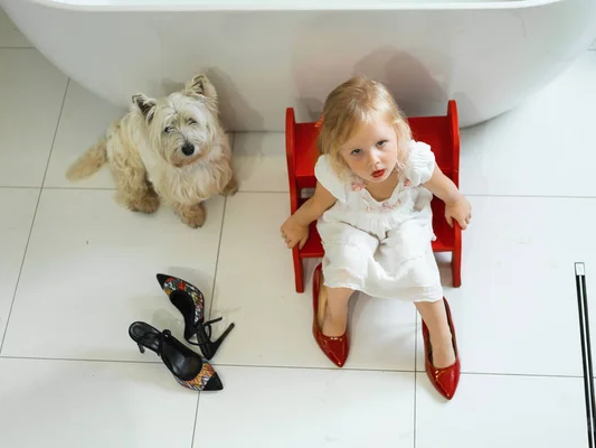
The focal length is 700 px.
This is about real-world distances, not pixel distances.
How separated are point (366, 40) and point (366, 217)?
413mm

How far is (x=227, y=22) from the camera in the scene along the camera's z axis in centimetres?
160

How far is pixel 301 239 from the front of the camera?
1.79 m

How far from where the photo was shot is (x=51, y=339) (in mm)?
1946

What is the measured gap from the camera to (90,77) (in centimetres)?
188

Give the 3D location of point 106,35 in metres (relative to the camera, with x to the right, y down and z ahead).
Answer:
(-0.45, -0.45, 1.67)

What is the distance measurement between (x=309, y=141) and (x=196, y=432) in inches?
31.6

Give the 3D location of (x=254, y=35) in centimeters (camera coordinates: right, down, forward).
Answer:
(-10, -44, 163)

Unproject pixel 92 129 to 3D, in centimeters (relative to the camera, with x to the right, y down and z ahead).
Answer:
(-64, -29, 220)

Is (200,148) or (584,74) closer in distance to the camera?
(200,148)

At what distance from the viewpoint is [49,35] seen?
171 centimetres

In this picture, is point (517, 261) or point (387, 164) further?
point (517, 261)

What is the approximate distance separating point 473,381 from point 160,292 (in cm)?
88

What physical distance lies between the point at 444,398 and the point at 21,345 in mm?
1150

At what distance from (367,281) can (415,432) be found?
1.33 ft

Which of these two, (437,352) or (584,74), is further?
(584,74)

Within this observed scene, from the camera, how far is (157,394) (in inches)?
73.0

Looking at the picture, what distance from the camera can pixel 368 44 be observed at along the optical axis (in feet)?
5.31

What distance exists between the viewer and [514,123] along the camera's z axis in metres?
2.04

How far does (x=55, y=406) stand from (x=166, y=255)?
492 millimetres

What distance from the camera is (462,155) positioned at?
202 centimetres
